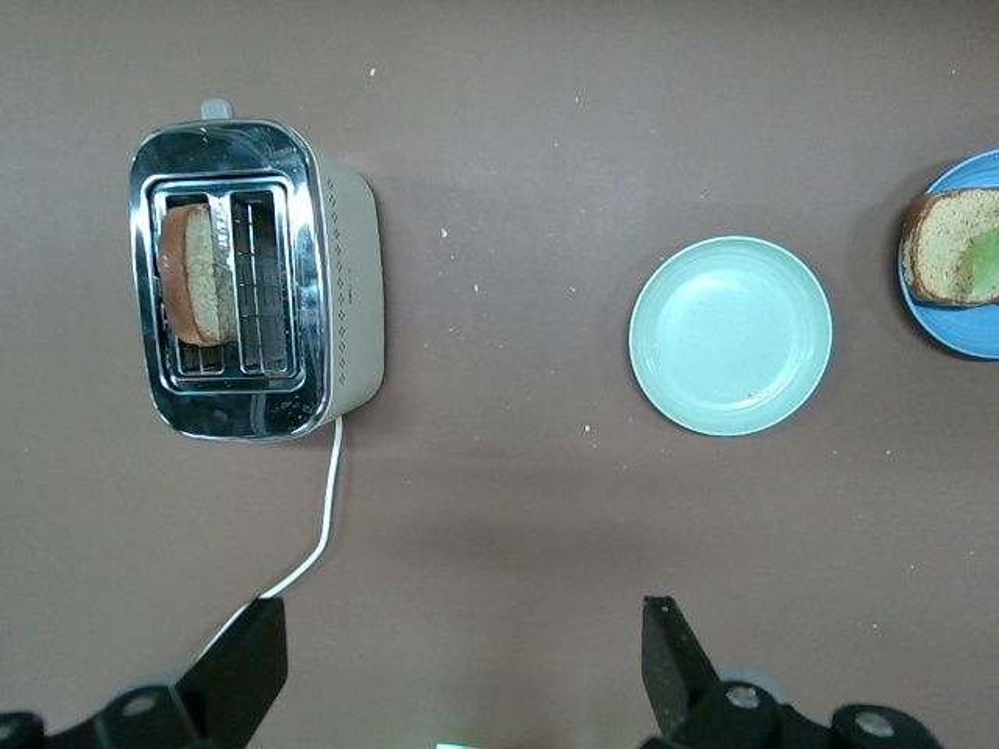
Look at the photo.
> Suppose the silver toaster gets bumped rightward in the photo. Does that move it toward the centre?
yes
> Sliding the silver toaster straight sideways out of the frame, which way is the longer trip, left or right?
right
